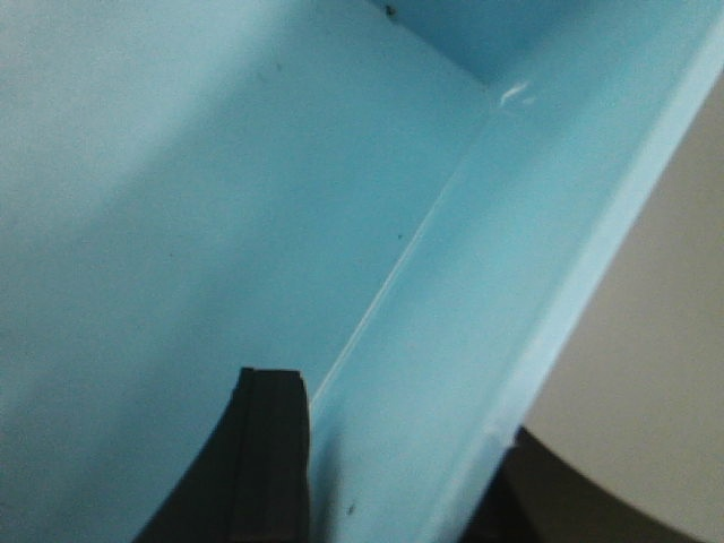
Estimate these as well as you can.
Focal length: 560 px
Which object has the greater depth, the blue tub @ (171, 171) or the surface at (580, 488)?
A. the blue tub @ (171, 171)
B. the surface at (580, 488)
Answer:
A. the blue tub @ (171, 171)
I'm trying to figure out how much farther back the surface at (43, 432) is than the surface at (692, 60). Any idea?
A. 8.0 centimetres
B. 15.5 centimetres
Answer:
A. 8.0 centimetres
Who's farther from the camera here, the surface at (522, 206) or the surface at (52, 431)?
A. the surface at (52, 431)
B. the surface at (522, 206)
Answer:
A. the surface at (52, 431)
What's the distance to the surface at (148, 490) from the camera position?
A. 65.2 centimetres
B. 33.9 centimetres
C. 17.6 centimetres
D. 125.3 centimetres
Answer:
C. 17.6 centimetres
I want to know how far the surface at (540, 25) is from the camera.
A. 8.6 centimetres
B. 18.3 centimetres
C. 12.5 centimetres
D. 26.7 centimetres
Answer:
B. 18.3 centimetres
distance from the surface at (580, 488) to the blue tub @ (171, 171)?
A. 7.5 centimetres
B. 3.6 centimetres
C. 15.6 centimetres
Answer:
C. 15.6 centimetres
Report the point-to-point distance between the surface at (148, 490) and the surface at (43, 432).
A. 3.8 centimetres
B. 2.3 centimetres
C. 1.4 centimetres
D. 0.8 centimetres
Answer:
A. 3.8 centimetres
